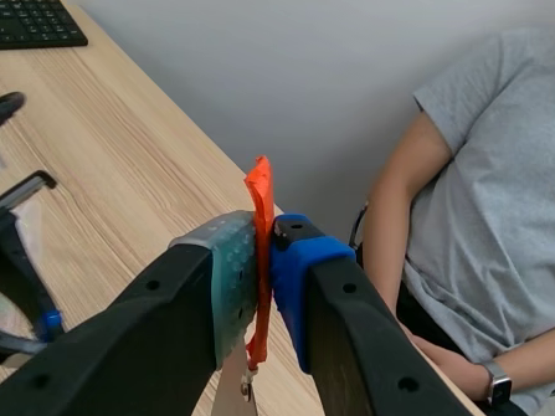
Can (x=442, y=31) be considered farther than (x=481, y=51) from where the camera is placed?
Yes

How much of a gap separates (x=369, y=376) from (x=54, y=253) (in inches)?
19.32

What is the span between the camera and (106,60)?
2.501ft

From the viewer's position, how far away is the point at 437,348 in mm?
710

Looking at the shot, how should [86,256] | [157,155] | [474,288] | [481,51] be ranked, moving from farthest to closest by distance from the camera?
[481,51]
[474,288]
[157,155]
[86,256]

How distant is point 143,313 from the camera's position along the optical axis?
7.8cm

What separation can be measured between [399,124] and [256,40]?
0.335 metres

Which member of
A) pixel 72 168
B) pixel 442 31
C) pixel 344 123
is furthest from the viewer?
pixel 344 123

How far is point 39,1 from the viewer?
78.4cm

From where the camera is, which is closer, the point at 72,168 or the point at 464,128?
the point at 72,168

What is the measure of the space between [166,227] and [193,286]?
485mm

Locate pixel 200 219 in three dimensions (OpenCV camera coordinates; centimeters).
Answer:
(-9.1, 1.4, 59.1)

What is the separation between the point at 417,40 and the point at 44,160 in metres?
0.655

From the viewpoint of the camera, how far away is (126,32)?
35.15 inches

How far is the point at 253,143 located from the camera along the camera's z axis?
1.044 m

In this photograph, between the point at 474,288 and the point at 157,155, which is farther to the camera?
the point at 474,288

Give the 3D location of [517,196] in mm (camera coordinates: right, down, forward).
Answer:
(379, -18, 743)

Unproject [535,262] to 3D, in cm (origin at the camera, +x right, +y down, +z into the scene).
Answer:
(40.1, 8.5, 72.4)

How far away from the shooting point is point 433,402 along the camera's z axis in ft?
0.201

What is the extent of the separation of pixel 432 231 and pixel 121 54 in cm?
58.0

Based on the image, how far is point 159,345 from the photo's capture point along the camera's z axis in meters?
0.083

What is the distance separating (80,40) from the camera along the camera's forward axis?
76.1 centimetres
